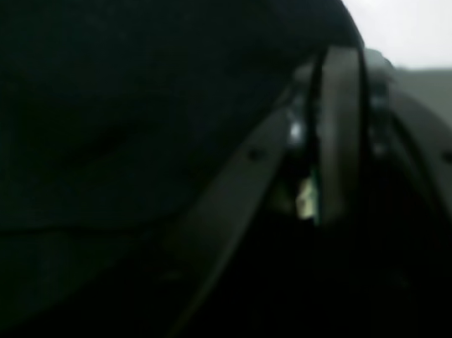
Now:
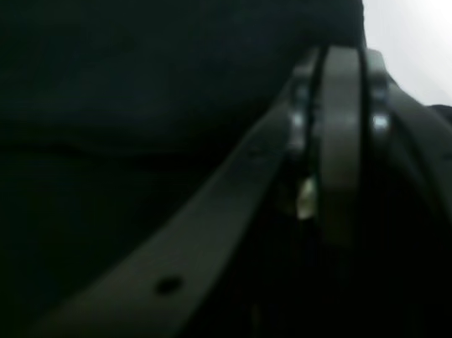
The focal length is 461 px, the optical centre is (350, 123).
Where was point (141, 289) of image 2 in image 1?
on the gripper
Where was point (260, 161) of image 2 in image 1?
on the gripper
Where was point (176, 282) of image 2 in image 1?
on the gripper
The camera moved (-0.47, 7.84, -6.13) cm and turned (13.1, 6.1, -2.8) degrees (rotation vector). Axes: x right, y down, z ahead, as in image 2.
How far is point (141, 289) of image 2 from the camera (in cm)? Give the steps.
Match in image 1: it moves with the camera, so can't triangulate
Depth by eye ≈ 5.7 cm
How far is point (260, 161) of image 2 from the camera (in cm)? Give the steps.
Match in image 1: it moves with the camera, so can't triangulate
Depth by eye ≈ 8.5 cm
